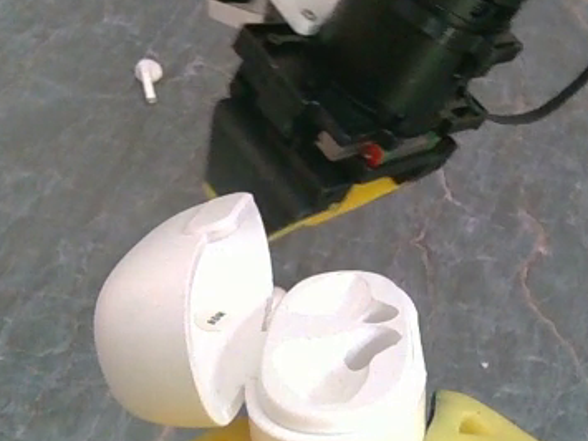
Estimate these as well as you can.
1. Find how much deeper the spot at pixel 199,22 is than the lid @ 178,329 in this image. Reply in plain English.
In this image, the spot at pixel 199,22 is behind the lid @ 178,329 by roughly 40.4 cm.
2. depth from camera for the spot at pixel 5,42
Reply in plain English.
The range from the camera to the spot at pixel 5,42 is 42.4 cm.
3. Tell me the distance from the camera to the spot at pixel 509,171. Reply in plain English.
The distance between the lens and the spot at pixel 509,171 is 43.4 cm.
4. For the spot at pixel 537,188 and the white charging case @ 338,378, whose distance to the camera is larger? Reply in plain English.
Of the spot at pixel 537,188 and the white charging case @ 338,378, the one with the larger depth is the spot at pixel 537,188.
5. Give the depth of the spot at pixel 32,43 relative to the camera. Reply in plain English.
The range from the camera to the spot at pixel 32,43 is 42.8 cm.
